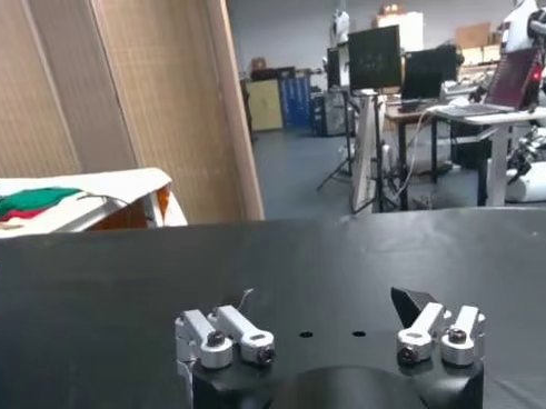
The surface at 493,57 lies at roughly 5.7 meters from the camera.
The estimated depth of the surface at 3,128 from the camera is 2.1 meters.
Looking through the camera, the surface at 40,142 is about 2.1 meters away.
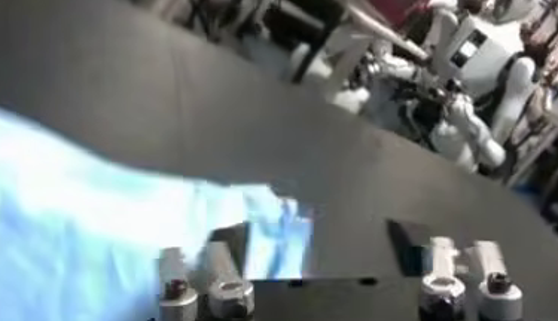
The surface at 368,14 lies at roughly 1.7 meters from the camera.
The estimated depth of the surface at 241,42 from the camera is 3.4 meters.
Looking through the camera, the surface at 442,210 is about 0.6 meters away.
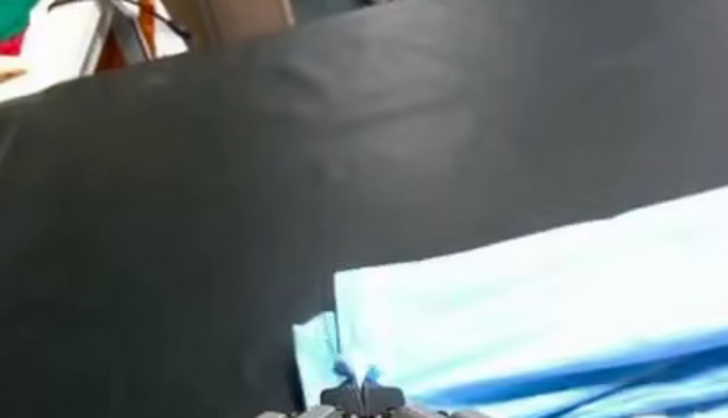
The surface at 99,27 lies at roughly 0.7 meters from the camera.
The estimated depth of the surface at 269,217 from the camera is 0.3 meters.
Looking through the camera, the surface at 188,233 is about 0.3 meters away.
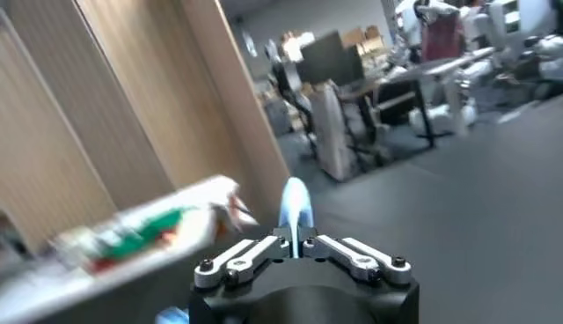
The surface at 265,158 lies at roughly 1.7 meters from the camera.
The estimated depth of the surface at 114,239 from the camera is 0.8 meters.
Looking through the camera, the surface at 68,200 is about 1.8 meters away.
